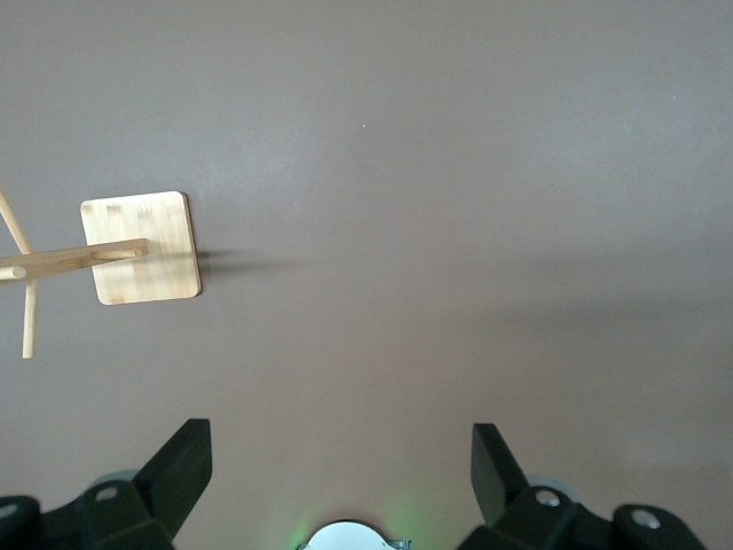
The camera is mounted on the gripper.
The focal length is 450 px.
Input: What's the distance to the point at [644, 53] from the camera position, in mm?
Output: Around 604 millimeters.
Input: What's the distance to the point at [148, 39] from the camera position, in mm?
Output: Around 620 millimeters.
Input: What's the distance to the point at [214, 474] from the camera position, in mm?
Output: Around 734 millimeters.
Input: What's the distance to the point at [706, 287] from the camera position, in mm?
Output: Around 657 millimeters.
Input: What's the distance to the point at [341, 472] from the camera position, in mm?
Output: Around 725 millimeters.
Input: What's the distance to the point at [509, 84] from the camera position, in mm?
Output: Around 616 millimeters.
